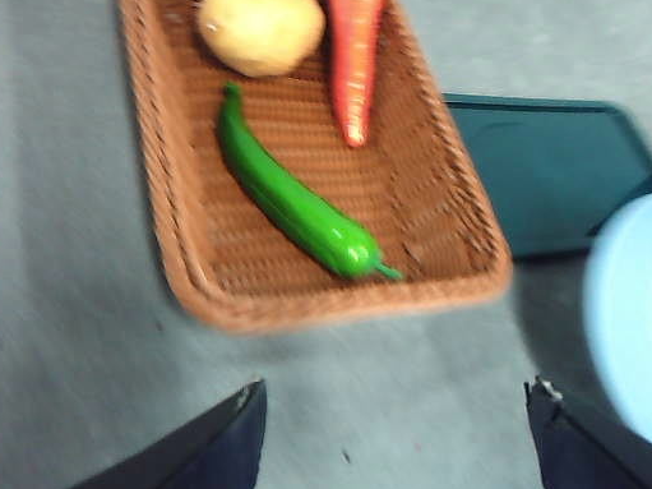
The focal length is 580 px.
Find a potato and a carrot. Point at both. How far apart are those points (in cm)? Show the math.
Potato: pixel (260, 21), depth ~ 37.0 cm
Carrot: pixel (354, 50), depth ~ 41.0 cm
Gap across the image ~ 5.6 cm
Depth gap = 41.0 - 37.0 = 4.0 cm
Straight-line distance = sqrt(gap across the image**2 + depth gap**2) = sqrt(5.6**2 + 4.0**2) = 6.9 cm
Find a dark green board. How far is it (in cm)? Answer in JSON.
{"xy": [550, 164], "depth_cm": 50.8}
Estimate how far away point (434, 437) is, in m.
0.344
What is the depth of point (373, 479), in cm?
31.8
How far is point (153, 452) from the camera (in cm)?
9.5
